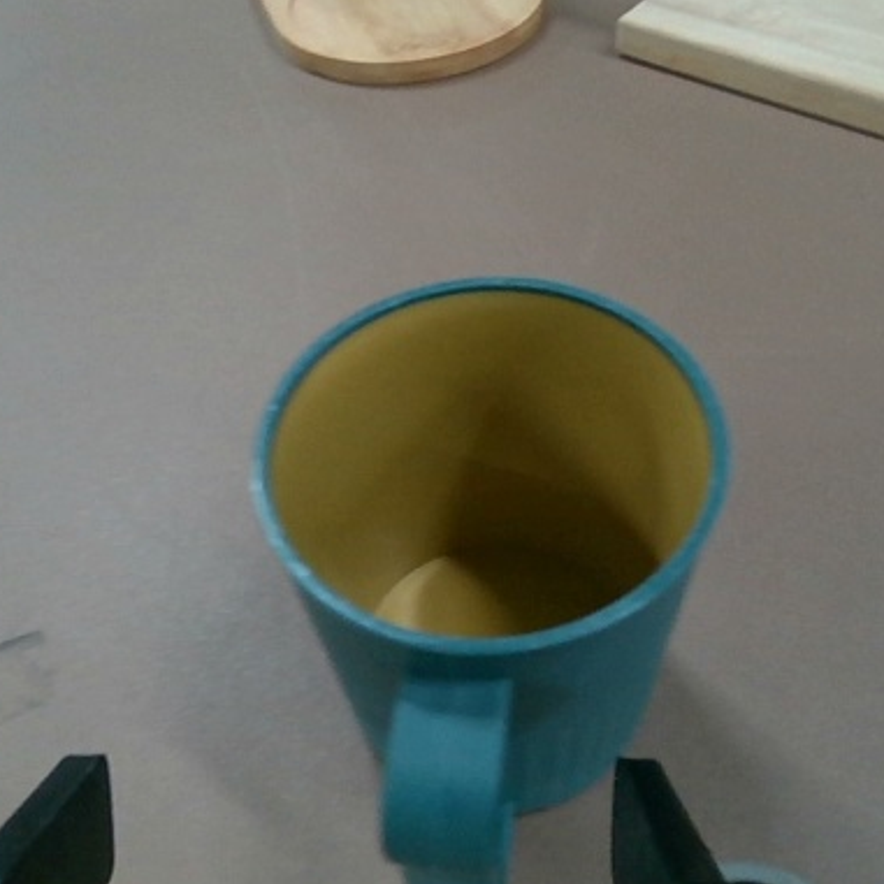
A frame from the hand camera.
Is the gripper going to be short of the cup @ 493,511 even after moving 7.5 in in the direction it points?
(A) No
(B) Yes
A
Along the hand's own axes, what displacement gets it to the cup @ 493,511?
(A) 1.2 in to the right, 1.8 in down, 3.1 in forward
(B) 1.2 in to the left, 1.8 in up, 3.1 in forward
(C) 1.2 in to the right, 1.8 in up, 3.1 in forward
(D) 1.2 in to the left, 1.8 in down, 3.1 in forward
C
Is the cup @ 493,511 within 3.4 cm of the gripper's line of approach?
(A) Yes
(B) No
B
